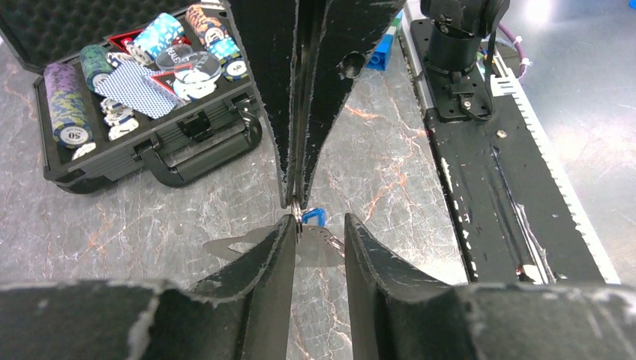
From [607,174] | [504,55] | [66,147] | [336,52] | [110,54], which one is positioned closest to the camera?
[336,52]

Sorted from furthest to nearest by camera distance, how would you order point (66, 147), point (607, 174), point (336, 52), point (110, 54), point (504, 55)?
point (504, 55) → point (110, 54) → point (66, 147) → point (607, 174) → point (336, 52)

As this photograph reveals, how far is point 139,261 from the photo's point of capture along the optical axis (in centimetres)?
35.1

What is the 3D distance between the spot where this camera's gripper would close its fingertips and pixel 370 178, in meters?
0.236

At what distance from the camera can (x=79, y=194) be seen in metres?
0.376

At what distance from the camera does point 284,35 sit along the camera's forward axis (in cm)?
9.1

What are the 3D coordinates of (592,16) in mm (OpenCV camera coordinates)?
(398, -242, 474)

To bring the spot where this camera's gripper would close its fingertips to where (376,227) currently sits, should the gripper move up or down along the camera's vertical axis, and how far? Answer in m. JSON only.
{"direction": "down", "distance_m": 0.031}

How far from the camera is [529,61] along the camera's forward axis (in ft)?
1.454

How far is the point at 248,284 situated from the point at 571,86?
501mm

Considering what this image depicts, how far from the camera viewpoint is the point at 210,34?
1.440 feet

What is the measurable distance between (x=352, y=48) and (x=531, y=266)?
314 millimetres

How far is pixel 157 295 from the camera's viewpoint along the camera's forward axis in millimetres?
33

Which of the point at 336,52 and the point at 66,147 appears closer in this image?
the point at 336,52

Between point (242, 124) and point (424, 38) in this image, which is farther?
point (424, 38)

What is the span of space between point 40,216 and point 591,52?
2.448 ft

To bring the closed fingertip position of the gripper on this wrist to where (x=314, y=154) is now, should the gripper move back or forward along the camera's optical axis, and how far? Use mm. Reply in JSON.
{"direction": "back", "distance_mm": 21}

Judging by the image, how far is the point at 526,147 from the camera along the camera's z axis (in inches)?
14.81

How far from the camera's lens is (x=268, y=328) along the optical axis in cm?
7.6

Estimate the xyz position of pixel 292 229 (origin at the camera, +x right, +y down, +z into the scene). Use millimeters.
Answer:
(-13, 20, 132)

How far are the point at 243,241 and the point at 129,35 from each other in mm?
352

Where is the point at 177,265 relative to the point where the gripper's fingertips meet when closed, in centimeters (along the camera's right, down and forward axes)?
(-15.4, 7.2, 19.5)

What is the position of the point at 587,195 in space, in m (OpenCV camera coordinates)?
(0.281, 0.015, 0.341)

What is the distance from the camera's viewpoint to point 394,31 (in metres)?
0.454

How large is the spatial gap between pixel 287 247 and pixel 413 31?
1.538ft

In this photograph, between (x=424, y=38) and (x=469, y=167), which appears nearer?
(x=469, y=167)

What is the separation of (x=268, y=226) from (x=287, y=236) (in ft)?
0.805
